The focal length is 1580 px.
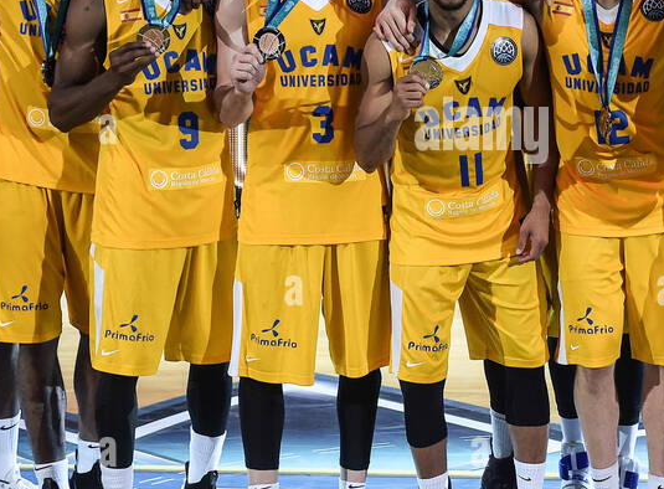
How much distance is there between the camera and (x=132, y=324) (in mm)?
5031

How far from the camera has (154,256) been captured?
5.02m

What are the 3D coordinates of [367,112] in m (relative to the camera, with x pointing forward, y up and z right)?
(4.79, 0.40, 0.11)

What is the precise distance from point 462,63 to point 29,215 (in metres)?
1.52

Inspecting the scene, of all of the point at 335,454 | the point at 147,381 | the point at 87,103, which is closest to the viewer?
the point at 87,103

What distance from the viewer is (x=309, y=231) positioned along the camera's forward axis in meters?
4.96

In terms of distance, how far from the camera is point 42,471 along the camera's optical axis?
5370mm

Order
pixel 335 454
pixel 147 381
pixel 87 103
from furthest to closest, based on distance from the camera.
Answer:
pixel 147 381 > pixel 335 454 > pixel 87 103

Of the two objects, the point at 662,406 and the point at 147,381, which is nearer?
the point at 662,406

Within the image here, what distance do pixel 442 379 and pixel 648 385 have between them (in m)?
0.65

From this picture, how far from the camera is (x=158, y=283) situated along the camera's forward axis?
198 inches

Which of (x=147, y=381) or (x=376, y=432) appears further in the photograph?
(x=147, y=381)

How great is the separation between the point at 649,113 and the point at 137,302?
5.63ft

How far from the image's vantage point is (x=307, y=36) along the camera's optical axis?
495 cm

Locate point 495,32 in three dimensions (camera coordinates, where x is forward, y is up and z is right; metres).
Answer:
(4.87, 0.66, 0.51)

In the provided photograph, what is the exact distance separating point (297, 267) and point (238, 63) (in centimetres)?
68

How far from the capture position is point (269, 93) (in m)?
4.99

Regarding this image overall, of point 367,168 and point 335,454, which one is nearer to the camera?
point 367,168

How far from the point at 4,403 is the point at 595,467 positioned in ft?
6.85

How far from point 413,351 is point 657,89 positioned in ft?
3.69

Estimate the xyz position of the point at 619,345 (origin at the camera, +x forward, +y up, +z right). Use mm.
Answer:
(4912, -319, 904)

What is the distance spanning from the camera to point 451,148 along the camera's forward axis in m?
4.94

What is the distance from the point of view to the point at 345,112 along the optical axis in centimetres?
499
